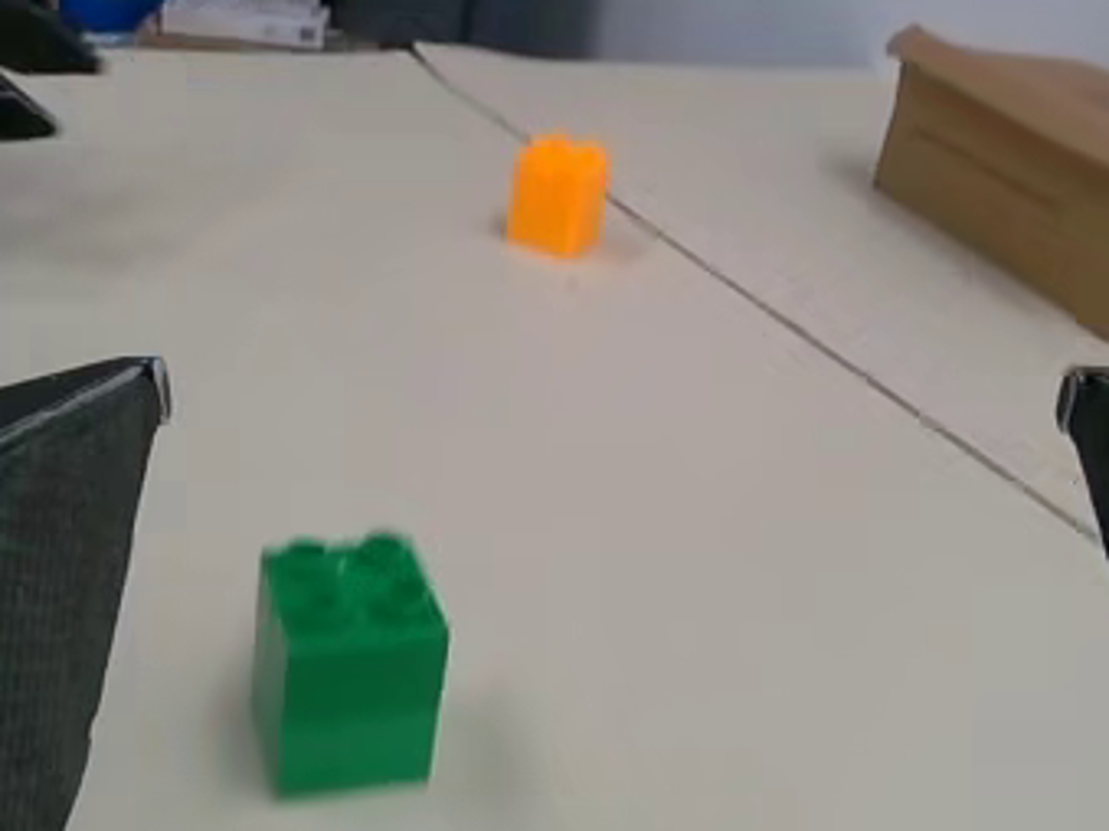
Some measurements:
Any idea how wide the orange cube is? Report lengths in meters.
about 0.038m
